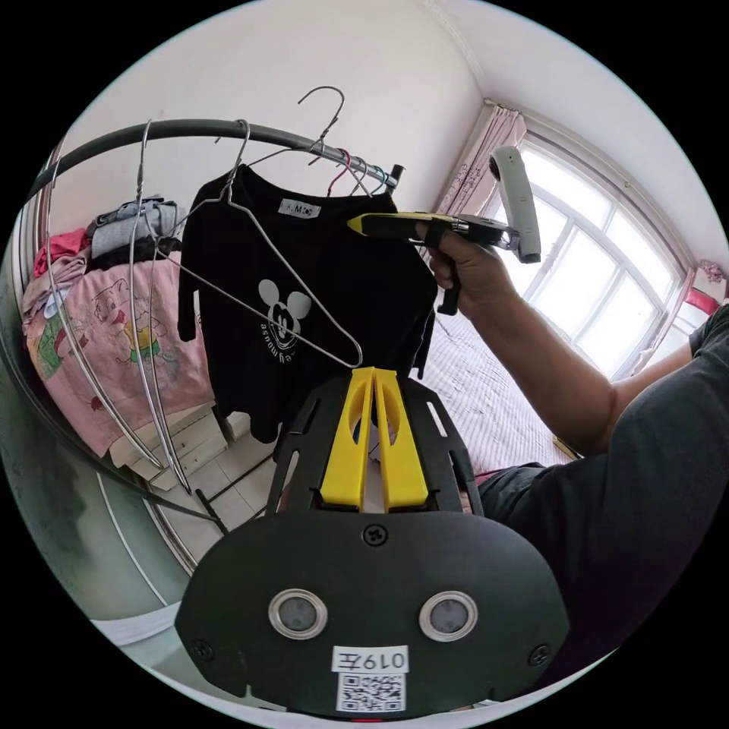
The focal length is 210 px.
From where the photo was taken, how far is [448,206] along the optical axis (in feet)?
6.85

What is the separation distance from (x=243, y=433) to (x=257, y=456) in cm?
18.3

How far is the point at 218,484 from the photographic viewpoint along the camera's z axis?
106.4 cm

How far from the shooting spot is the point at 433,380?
4.609ft

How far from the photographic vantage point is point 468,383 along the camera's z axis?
4.967 ft

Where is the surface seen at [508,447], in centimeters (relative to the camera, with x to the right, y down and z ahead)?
(89.5, 49.6, 115.1)

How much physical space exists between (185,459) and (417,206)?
10.016 feet

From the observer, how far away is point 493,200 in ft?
6.30

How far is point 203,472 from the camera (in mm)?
1067

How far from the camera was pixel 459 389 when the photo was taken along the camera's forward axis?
1428mm

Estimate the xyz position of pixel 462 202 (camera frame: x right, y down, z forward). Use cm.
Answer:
(112.5, -200.7, 195.7)

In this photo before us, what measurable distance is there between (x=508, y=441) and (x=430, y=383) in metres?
0.67

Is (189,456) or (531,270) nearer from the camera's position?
(189,456)

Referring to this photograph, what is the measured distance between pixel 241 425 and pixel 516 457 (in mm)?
1795

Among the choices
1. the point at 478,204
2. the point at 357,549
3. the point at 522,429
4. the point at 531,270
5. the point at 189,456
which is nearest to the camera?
the point at 357,549

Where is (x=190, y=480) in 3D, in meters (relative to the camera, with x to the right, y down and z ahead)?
(-1.168, 0.719, 0.990)

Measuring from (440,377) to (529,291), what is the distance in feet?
7.68

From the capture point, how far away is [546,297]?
2.33m

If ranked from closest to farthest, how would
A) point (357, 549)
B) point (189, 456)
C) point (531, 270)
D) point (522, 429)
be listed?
1. point (357, 549)
2. point (189, 456)
3. point (522, 429)
4. point (531, 270)

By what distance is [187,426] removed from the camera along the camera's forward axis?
2.670ft

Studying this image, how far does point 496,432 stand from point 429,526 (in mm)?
1469

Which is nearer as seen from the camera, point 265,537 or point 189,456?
point 265,537

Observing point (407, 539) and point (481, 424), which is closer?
point (407, 539)
